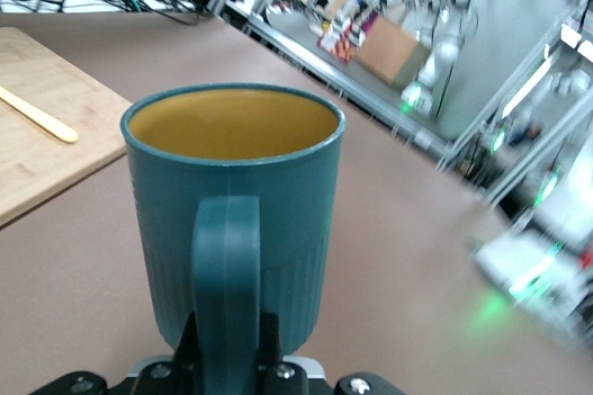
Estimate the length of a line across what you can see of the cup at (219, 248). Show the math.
Physical size ≈ 6.9 cm
Edges: (145, 262), (328, 229)
Size in the image = √((328 - 145)² + (262 - 229)²) = 186 px
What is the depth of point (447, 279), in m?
0.73
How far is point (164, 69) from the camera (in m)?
0.81
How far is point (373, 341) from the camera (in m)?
0.47
